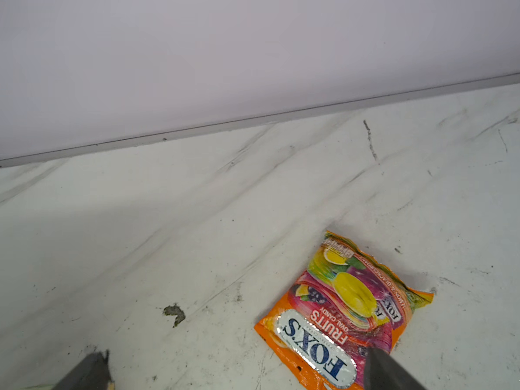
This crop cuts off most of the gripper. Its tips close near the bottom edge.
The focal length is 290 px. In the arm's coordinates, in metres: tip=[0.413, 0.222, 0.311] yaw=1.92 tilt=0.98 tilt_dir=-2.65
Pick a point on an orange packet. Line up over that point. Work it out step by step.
Orange packet: pixel (346, 308)
Going straight down, the gripper lands at: (284, 369)
Gap right in the picture ≈ 0.074 m
Gap up in the picture ≈ 0.058 m
Picture right, in the arm's axes = (cos(yaw), sin(yaw)) = (cos(1.92), sin(1.92)) = (-0.342, 0.940)
Picture up, in the arm's axes = (-sin(yaw), cos(yaw)) = (-0.940, -0.342)
Move = gap right × picture right + gap up × picture up = 0.074 × (-0.342, 0.940) + 0.058 × (-0.940, -0.342) = (-0.080, 0.050) m
Goal = tip + move = (0.413, 0.222) + (-0.080, 0.050) = (0.333, 0.272) m
Length of the move = √((-0.080)² + 0.050²) = 0.094 m
Lined up before the move (within 0.02 m)? 0.094 ≥ 0.02, so no
